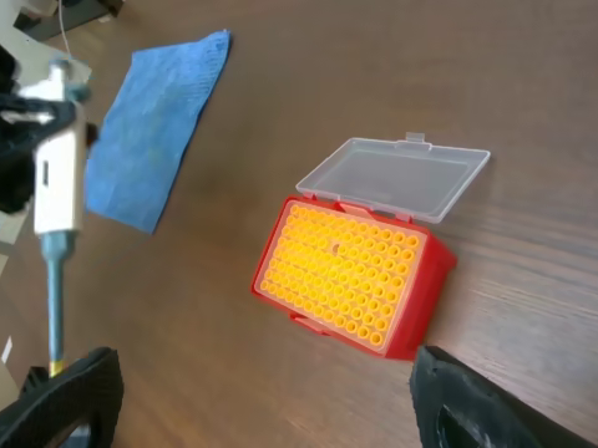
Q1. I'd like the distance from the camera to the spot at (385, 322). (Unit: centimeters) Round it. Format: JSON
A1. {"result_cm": 25}

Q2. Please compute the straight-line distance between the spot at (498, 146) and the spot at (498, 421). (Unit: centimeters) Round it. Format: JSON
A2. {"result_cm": 28}

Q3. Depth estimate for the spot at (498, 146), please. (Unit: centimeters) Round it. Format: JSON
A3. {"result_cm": 31}

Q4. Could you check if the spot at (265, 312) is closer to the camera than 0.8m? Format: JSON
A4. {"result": true}

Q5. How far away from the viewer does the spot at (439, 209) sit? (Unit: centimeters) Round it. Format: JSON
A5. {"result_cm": 28}

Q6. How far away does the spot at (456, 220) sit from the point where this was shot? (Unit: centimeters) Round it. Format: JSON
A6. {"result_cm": 31}

